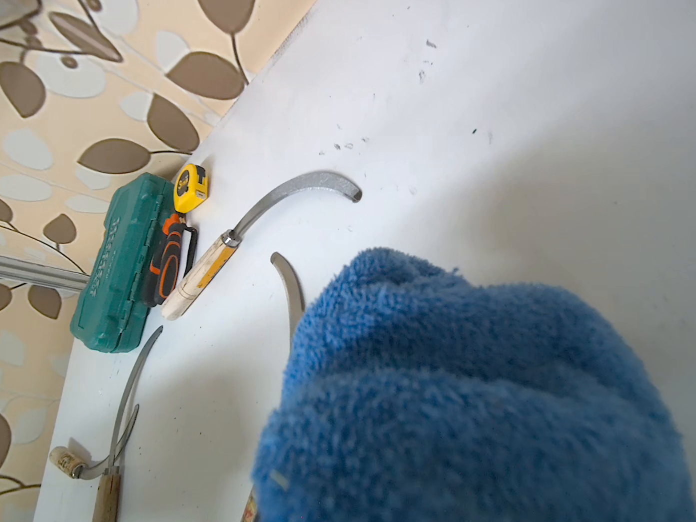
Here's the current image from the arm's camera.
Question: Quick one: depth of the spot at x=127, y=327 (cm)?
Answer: 44.5 cm

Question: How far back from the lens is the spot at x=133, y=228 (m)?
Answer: 0.457 m

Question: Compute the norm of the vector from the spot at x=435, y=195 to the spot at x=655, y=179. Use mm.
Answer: 99 mm

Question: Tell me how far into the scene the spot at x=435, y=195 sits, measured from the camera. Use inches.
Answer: 8.4 in

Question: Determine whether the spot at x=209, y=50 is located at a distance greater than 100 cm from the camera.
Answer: no

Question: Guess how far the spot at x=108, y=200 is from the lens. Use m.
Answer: 0.609 m

